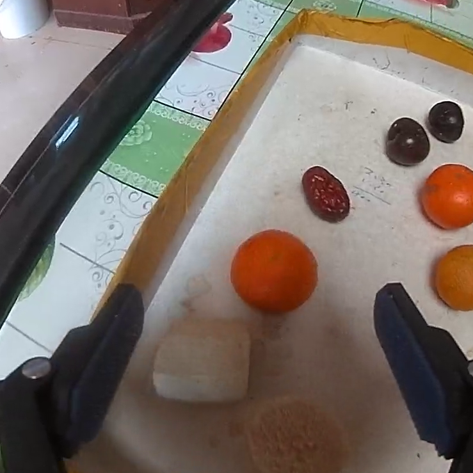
Is the orange located at (x=271, y=265) too wide to fit between the fingers when they open to 0.8 inches? (yes/no)
yes
To sit in the horizontal centre of the image, should the red date move right or left?
left
Toward the orange located at (x=271, y=265) in the image: is the red date moved up or down?
down
Quick one: the red date narrower than 2 inches? (yes/no)
yes
